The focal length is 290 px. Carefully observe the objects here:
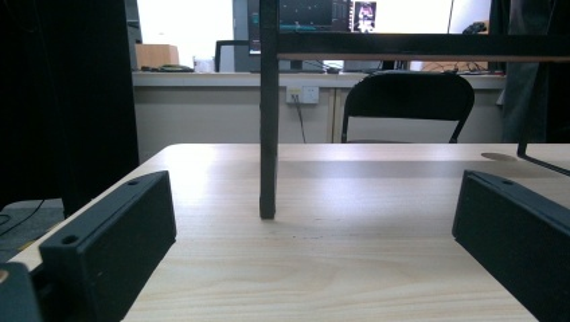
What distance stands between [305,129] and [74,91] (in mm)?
1029

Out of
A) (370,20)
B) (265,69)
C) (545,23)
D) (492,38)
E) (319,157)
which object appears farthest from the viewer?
(370,20)

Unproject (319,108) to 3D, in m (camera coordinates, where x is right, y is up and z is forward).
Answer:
(0.173, 0.272, 1.487)

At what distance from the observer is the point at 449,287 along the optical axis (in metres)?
0.197

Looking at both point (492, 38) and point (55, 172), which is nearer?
point (492, 38)

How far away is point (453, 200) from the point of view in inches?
12.88

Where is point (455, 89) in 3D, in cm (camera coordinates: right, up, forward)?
(56.1, 23.9, 95.9)

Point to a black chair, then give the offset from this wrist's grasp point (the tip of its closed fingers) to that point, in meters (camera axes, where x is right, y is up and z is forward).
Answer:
[402, 108], offset (0.402, 0.195, 0.907)

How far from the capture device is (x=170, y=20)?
3.787m

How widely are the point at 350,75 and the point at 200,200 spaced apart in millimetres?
1298

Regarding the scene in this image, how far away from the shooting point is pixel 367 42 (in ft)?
0.820

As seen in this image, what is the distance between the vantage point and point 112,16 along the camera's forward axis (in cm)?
112.4

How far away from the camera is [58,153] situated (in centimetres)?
120.3

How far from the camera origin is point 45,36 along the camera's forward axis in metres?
1.136

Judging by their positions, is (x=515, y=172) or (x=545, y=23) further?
(x=545, y=23)

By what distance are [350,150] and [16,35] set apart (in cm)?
133.1

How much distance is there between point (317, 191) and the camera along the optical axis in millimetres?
351

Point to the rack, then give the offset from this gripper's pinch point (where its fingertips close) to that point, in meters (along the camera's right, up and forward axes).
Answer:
(268, 114), offset (-0.022, 0.041, 0.097)

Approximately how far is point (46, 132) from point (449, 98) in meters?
1.576
